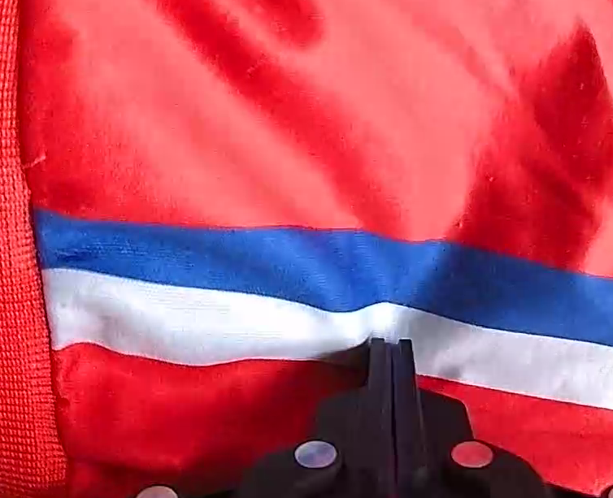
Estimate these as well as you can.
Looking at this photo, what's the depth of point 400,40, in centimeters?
About 9.4 cm.
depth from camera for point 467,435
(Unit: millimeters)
About 78 mm.
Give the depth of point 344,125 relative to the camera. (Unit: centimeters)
About 9.1 cm.
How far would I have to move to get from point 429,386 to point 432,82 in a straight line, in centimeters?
About 6.9 cm.
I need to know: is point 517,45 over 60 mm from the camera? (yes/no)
Yes.
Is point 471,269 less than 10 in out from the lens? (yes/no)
Yes.
